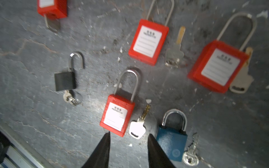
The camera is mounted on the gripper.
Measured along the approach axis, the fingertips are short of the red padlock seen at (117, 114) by 3.8 centimeters.
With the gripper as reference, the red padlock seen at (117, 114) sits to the left.
